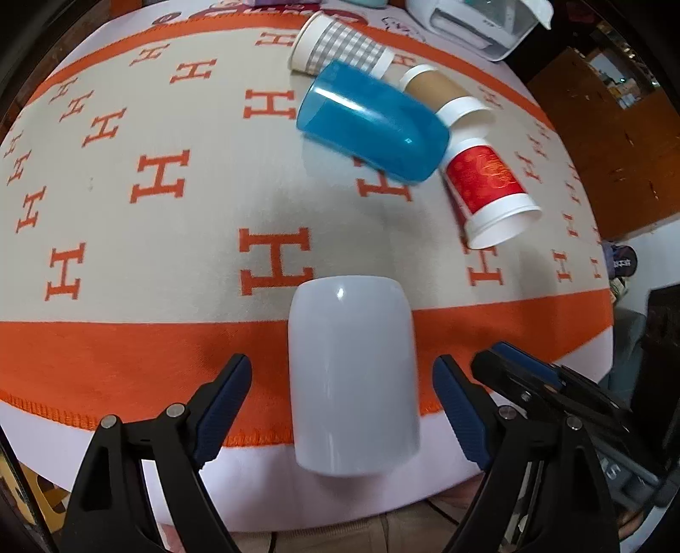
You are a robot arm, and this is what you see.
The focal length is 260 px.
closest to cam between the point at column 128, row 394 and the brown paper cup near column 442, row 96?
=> The point at column 128, row 394.
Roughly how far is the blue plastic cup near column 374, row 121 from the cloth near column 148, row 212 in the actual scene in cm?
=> 16.5 centimetres.
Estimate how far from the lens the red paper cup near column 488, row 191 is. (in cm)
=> 15.6 centimetres.
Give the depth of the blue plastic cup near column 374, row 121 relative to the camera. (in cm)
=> 14.6 centimetres.
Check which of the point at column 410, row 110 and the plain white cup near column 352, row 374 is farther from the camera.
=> The point at column 410, row 110.
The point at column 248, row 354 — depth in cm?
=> 14.4 centimetres.
